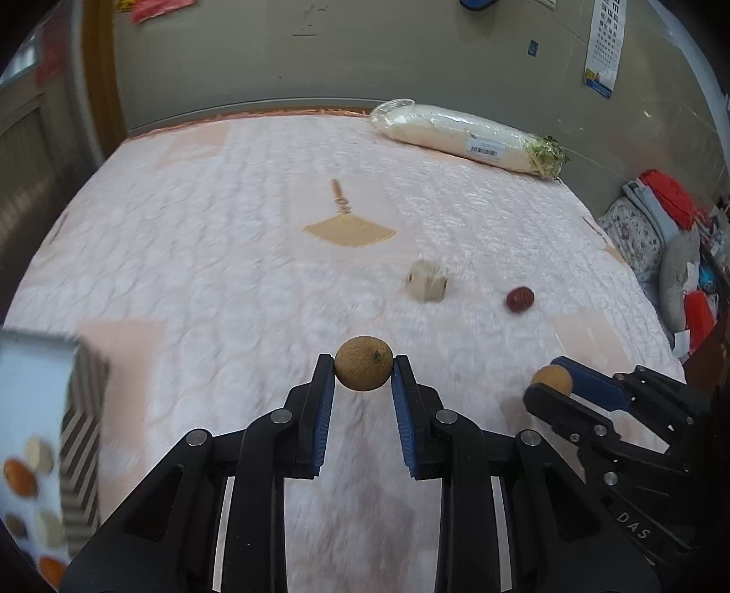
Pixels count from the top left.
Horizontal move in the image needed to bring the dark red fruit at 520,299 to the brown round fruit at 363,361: left.
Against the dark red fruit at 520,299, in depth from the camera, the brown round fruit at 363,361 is closer.
